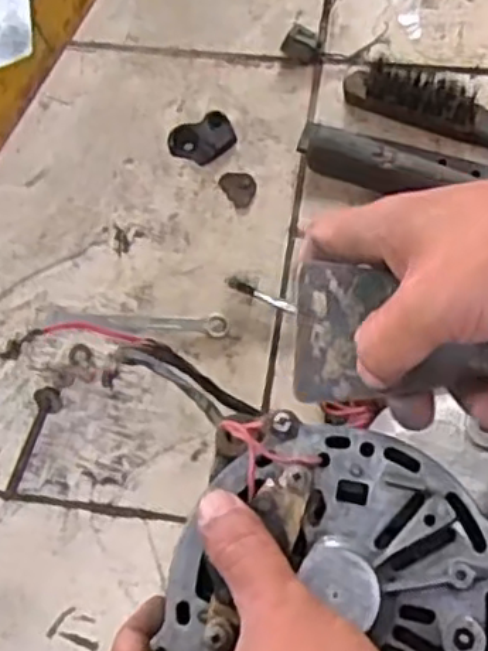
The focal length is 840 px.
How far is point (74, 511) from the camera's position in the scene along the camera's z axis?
611 mm

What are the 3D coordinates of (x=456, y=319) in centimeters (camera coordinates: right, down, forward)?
(7.4, -0.2, 29.1)

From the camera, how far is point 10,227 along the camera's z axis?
2.286 ft

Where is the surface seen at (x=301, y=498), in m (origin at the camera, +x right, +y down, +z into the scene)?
(0.024, 0.071, 0.354)

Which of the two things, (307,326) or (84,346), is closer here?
(307,326)

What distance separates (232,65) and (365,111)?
0.130 m

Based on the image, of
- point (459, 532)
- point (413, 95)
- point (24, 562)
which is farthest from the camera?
point (413, 95)

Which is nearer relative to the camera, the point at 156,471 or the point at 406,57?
the point at 156,471

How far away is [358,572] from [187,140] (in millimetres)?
462

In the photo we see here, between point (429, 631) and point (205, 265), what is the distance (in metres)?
0.388

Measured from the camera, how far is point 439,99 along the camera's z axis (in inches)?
26.21

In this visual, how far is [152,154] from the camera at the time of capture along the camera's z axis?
2.334ft

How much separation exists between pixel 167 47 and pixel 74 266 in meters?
0.229

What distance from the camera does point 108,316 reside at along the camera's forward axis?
2.151 ft

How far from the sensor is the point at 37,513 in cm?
61.3

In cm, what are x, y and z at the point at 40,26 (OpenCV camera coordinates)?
(-14.8, -21.7, 59.7)

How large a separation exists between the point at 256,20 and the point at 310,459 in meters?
0.517

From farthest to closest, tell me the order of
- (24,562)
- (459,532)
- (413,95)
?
(413,95)
(24,562)
(459,532)

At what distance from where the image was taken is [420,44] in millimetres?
726

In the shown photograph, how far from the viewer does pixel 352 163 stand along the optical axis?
634mm

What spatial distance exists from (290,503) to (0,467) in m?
0.334

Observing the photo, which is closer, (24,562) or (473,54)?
(24,562)

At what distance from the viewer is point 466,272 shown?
0.940 feet
